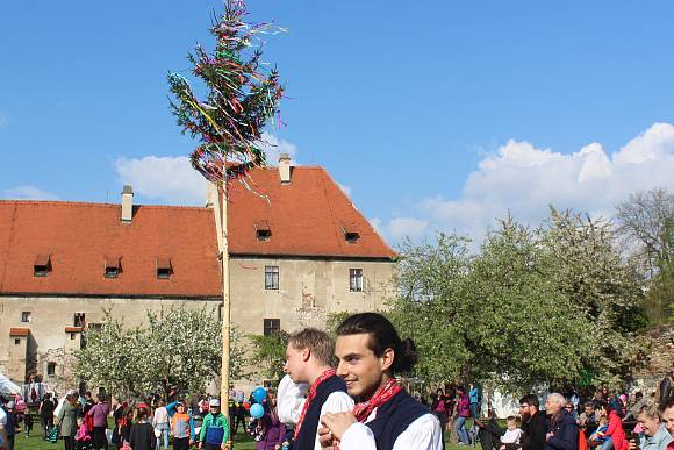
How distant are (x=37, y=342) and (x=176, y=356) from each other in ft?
53.9

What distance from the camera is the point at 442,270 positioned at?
36.2m

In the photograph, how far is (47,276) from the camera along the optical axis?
50.8 m

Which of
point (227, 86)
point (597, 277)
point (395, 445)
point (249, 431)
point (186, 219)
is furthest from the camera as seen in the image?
point (186, 219)

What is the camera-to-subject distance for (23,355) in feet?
159

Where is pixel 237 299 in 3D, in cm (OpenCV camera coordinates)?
(-615, 461, 5057)

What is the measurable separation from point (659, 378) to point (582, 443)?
93.0ft

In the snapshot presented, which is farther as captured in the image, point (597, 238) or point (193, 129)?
point (597, 238)

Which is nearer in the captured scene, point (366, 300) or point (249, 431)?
point (249, 431)

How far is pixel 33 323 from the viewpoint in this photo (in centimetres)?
4955

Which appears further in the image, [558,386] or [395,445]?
[558,386]

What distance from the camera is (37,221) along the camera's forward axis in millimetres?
54158

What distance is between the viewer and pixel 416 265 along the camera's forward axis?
37202mm

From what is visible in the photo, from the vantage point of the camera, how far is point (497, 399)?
38.8 meters

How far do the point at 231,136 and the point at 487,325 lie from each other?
60.5 feet

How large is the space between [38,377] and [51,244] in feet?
29.9

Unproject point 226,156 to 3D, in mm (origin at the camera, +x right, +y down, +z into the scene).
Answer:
(-2597, -1600, 19264)

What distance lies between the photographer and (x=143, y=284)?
51295 mm

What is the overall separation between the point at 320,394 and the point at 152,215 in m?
51.9

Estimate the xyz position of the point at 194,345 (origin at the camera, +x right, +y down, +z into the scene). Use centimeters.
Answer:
(-655, 556, 3753)

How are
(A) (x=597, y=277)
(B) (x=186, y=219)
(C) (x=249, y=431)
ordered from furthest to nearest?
(B) (x=186, y=219), (A) (x=597, y=277), (C) (x=249, y=431)

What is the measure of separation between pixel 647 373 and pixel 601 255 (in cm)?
828

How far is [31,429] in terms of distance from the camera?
113 feet
